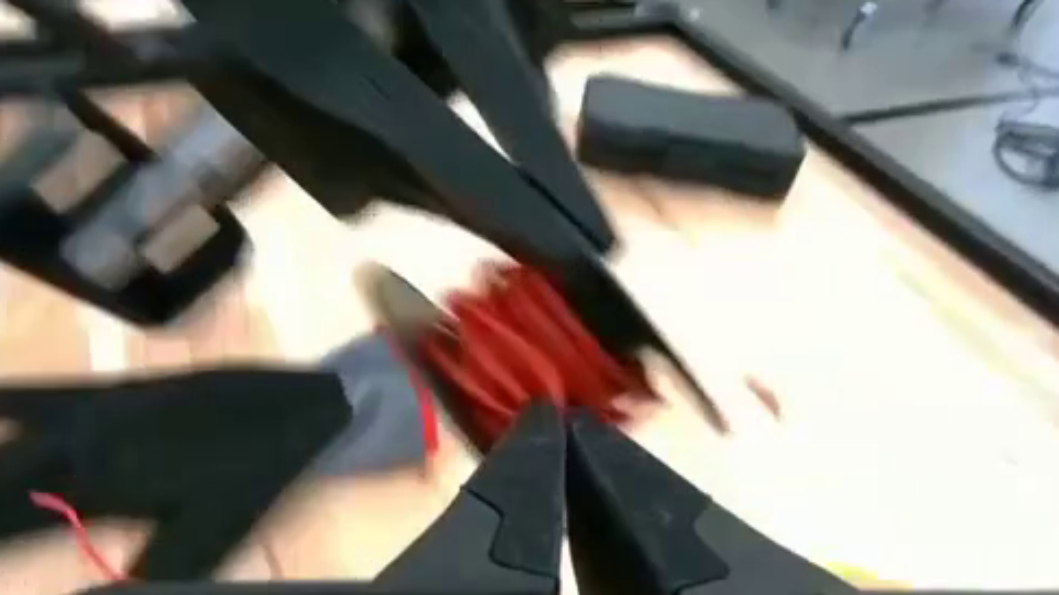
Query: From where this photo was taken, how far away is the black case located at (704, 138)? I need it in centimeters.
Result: 49.0 centimeters
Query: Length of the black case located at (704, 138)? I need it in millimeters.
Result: 157 millimeters
